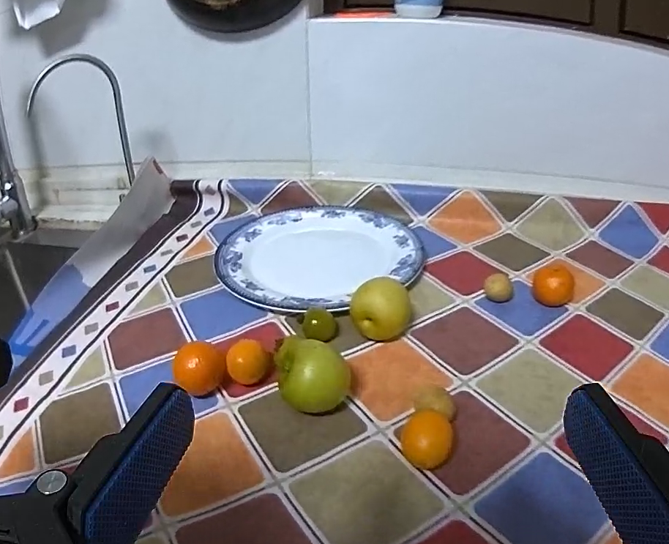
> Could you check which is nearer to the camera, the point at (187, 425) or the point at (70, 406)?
The point at (187, 425).
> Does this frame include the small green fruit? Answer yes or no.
Yes.
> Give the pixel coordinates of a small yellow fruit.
(433, 401)
